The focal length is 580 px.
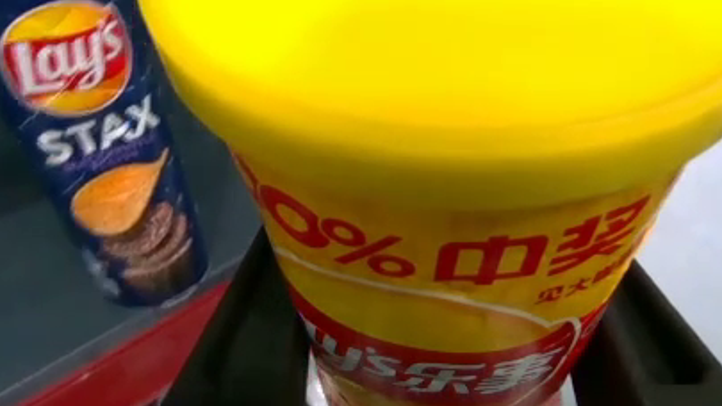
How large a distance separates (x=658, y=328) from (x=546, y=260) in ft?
0.121

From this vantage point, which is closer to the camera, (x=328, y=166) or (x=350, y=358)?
(x=328, y=166)

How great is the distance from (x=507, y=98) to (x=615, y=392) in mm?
53

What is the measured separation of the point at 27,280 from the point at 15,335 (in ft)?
0.136

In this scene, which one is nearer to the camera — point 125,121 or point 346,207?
point 346,207

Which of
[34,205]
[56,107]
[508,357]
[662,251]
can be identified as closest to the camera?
[508,357]

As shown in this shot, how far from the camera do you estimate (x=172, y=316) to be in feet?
1.108

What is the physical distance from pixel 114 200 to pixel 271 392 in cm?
23.7

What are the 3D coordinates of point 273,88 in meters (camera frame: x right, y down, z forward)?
(-0.007, -0.009, 0.046)

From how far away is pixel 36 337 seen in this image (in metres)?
0.331

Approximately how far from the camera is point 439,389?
7.7 centimetres

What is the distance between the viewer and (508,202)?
45mm

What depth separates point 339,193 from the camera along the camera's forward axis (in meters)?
0.051

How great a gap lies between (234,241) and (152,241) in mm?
72

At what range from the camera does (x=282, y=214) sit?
60 mm

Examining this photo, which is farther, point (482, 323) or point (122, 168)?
point (122, 168)

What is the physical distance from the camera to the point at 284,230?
6.4 centimetres

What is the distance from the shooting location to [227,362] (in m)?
0.079

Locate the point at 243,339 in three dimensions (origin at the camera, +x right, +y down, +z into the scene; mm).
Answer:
(-17, 19, 82)

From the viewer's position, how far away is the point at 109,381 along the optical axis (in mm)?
322

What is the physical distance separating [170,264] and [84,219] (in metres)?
0.052

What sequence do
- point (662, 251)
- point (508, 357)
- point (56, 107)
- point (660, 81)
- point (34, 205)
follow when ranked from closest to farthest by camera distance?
point (660, 81) → point (508, 357) → point (56, 107) → point (34, 205) → point (662, 251)

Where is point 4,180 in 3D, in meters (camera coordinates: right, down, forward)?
(-0.255, -0.015, 0.430)
